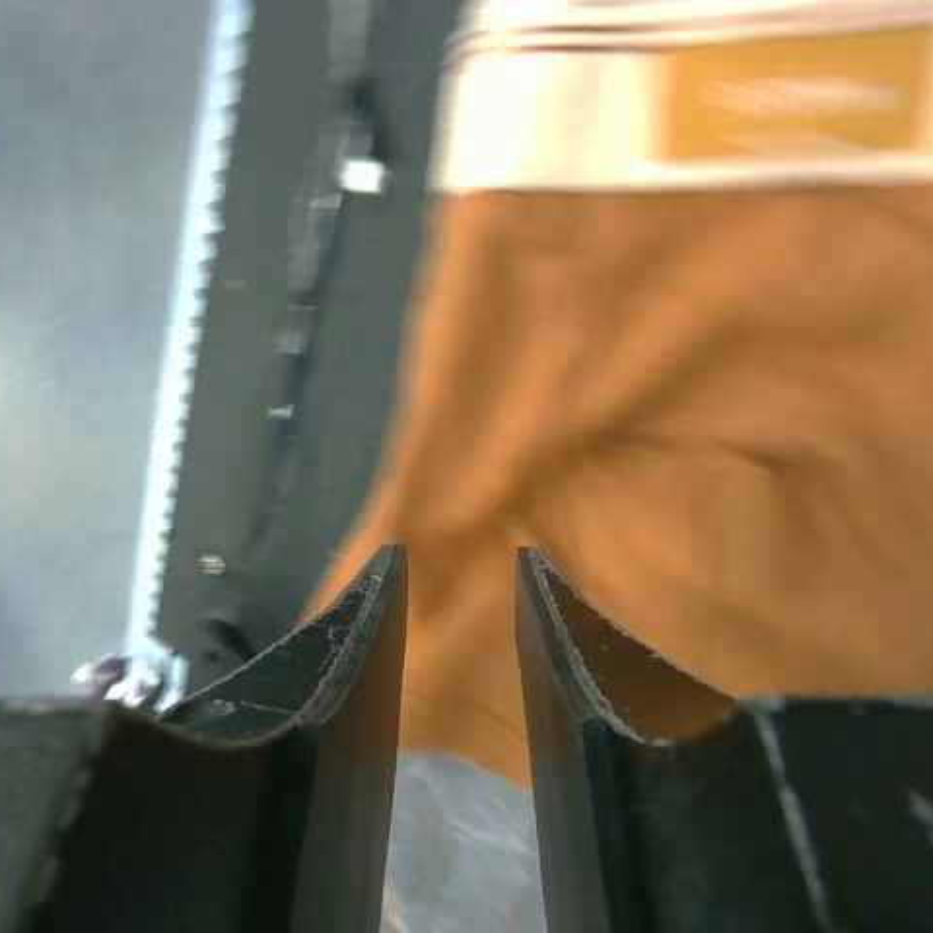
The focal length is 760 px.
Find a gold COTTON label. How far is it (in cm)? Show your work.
Pixel: (830, 96)
Endpoints: (662, 105), (932, 88)
Size in pixels = sqrt((932 - 662)^2 + (105 - 88)^2) = 271 px
Physical size ≈ 5.1 cm
Depth = focal length * physical size / size in pixels = 760 * 5.1 / 271 = 14.3 cm
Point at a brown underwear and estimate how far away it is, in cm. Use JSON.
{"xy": [788, 418], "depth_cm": 17.0}
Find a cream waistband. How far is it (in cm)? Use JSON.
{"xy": [549, 98], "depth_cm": 16.4}
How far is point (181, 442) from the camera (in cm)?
30.5
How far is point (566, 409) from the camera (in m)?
0.183
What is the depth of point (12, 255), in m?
0.351
